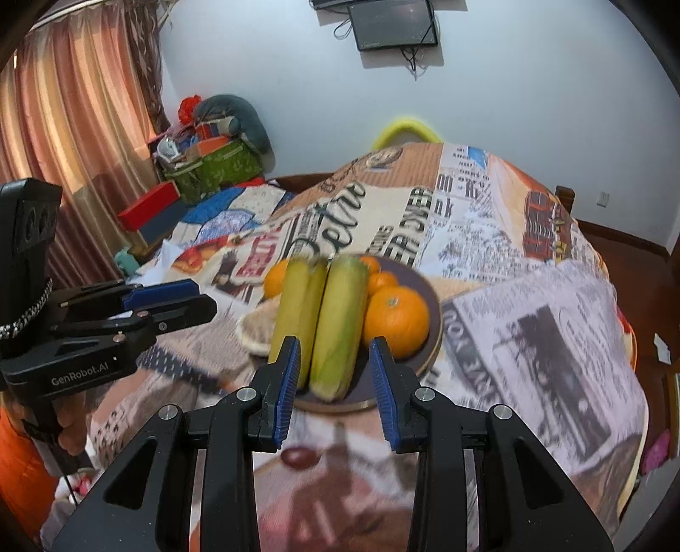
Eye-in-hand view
Of the two, the chestnut at 300,456 and the counter at 531,339, which is closest to the camera? -> The chestnut is in front.
Find the distance between pixel 533,240 and the camera. (in feet) -> I'd say 1.0 feet.
Estimate depth: pixel 298,142. (in feet) -> Maybe 4.8 feet.
Pixel 225,155 closer than pixel 285,299? (Y/N) -> N.
